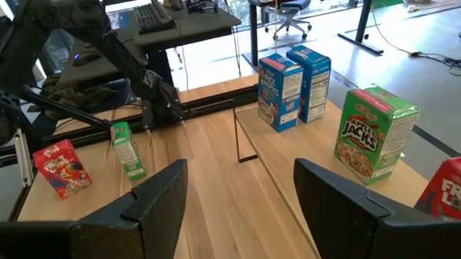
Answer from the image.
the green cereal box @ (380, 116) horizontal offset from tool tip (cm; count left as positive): -18.1
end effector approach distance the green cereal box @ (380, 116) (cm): 18.6
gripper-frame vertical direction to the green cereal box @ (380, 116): down
